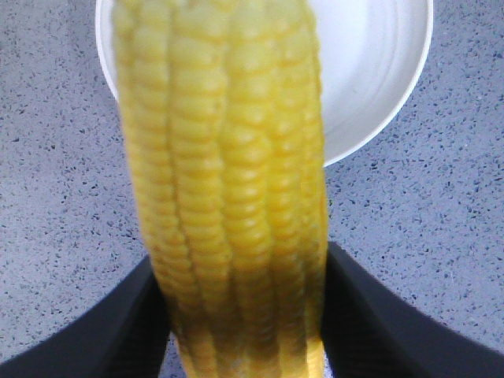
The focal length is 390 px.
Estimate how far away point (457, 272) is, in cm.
23.4
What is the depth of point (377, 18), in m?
0.240
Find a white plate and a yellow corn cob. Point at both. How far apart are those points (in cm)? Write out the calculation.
White plate: at (375, 41), depth ≈ 24.0 cm
Yellow corn cob: at (219, 86), depth ≈ 7.1 cm
Offset across the image ≈ 10.7 cm
Depth offset = 24.0 − 7.1 = 16.9 cm
Total distance = √(offset across the image² + depth offset²) = √(10.7² + 16.9²) = 20.0 cm
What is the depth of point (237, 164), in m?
0.076
